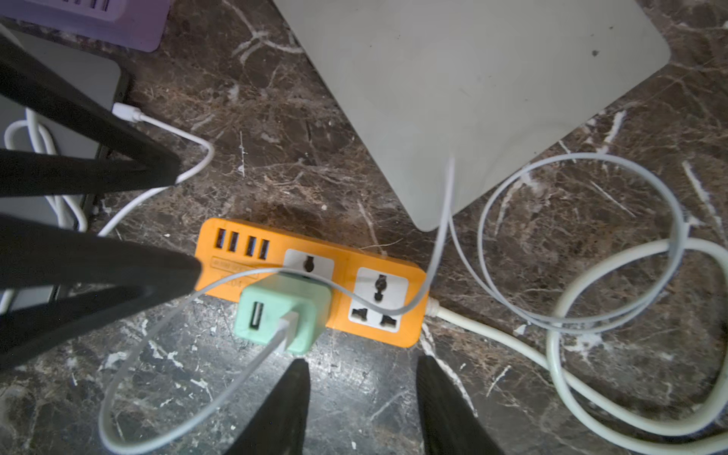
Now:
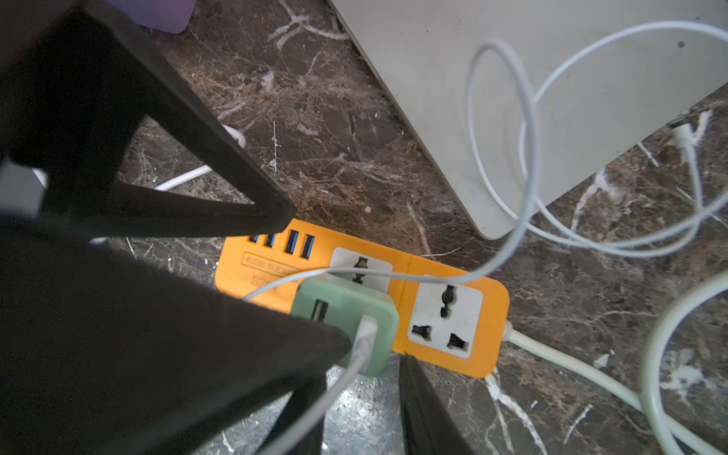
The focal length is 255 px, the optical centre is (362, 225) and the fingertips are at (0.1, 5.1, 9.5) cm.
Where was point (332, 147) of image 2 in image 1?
[292, 153]
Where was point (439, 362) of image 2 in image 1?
[374, 337]
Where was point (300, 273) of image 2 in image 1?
[258, 269]
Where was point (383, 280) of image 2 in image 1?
[327, 274]
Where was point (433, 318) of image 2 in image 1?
[368, 302]
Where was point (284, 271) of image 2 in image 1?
[245, 270]
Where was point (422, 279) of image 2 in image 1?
[358, 272]
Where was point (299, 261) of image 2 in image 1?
[258, 261]
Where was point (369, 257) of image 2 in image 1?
[315, 255]
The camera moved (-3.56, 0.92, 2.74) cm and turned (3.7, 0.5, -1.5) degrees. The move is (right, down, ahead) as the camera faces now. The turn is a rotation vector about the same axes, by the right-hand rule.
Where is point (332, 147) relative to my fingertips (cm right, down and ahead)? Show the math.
Same point in image 1: (292, 153)
Lens distortion: small
Corrected for the turn = (292, 153) rotated by (-3.7, -0.5, 1.5) degrees = (292, 169)
Parallax in x = 292 - 332 = -40 px
Pixels from centre = 292 - 362 = -70 px
Depth = (focal length * move right - pixels from centre * move ahead) / parallax = (255 * (-3.56) - (-70) * 2.74) / (-40) = (-907.8 - (-191.8)) / (-40) = -716 / (-40) = 17.9 cm
Right of the camera: about -2.1 cm
Down from the camera: about -5.1 cm
From the fingertips = (right, down, depth) - fingertips = (-2.1, -5.1, 17.9) - (0.1, 5.1, 9.5) = (-2.2, -10.2, 8.4) cm
Between the fingers? no
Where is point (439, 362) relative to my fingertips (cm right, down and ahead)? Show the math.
Same point in image 1: (374, 337)
Lens distortion: small
Corrected for the turn = (374, 337) rotated by (-3.7, -0.5, 1.5) degrees = (369, 357)
Parallax in x = 369 - 439 = -70 px
Pixels from centre = 369 - 362 = 7 px
Depth = (focal length * move right - pixels from centre * move ahead) / parallax = (255 * (-3.56) - 7 * 2.74) / (-70) = (-907.8 - 19.18) / (-70) = -926.98 / (-70) = 13.2 cm
Right of the camera: about 4.0 cm
Down from the camera: about 6.6 cm
From the fingertips = (right, down, depth) - fingertips = (4.0, 6.6, 13.2) - (0.1, 5.1, 9.5) = (3.9, 1.5, 3.7) cm
Between the fingers? no
